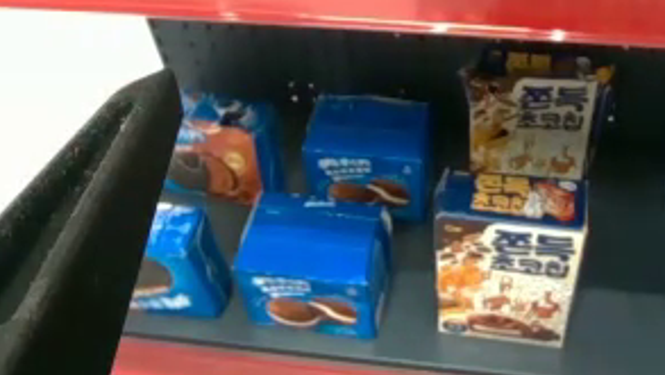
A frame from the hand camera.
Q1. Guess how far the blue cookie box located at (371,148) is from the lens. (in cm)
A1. Maybe 64.1 cm.

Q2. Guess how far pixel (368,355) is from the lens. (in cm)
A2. Maybe 60.3 cm.

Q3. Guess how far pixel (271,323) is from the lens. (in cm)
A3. Maybe 62.6 cm.

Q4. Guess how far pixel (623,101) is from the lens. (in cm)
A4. Maybe 70.3 cm.

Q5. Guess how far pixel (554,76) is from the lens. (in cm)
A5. Maybe 57.9 cm.

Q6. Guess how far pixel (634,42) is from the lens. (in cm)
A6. Maybe 29.2 cm.

